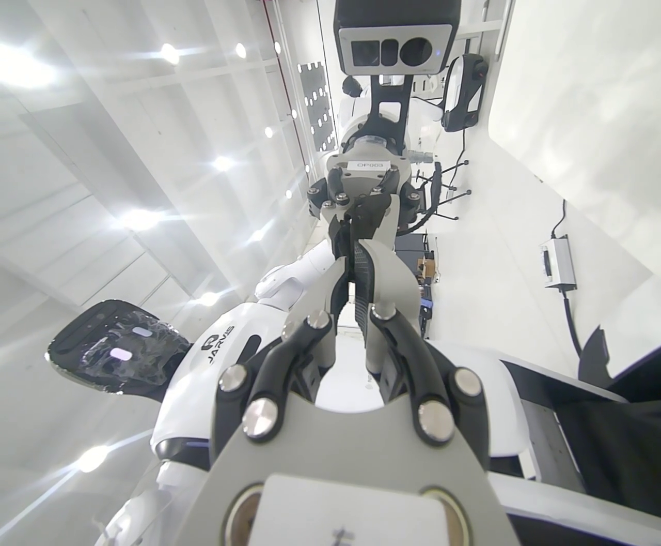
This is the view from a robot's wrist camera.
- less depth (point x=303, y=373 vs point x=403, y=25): point x=303, y=373
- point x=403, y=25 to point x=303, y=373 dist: 0.17 metres
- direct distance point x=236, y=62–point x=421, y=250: 5.67 metres
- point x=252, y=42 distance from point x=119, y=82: 3.34 metres
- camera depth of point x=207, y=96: 4.50 metres
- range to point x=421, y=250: 4.56 metres
